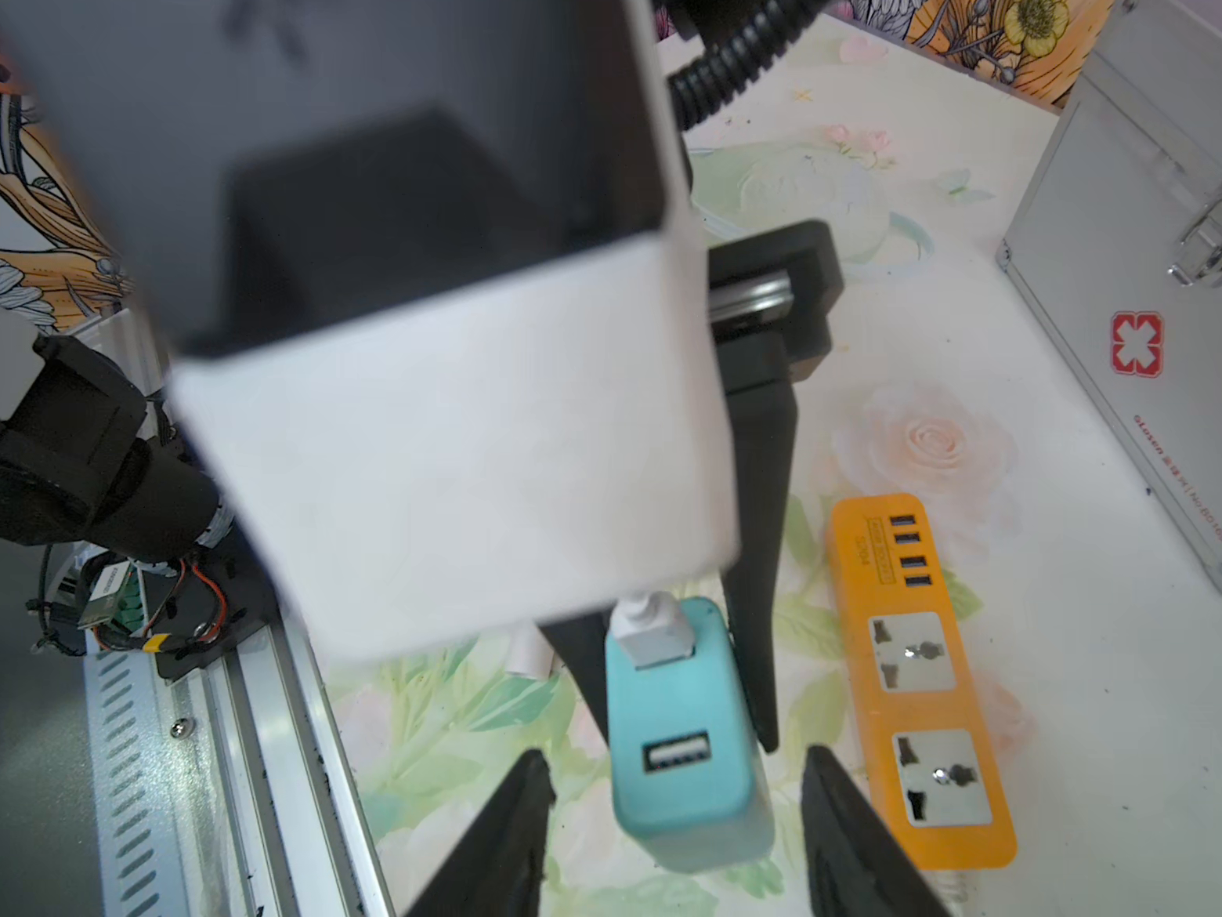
Prompt: If a grayscale depth render shows close things white and distant things black, which would be whiter, the orange power strip or the teal charger block seen at x=684, y=748?
Response: the teal charger block

Prompt: Turn this picture upside down. Is the teal charger block seen at x=684, y=748 then on the left or right of the orange power strip?
Response: right

Prompt: Would the camera flash's light be stronger by the time it reached the orange power strip than at the teal charger block seen at x=684, y=748?
Response: no

Prompt: If the column index for the teal charger block seen at x=684, y=748 were accidentally copied from the orange power strip, would it be too small or too large, with columns numbered left to right?
Response: too large

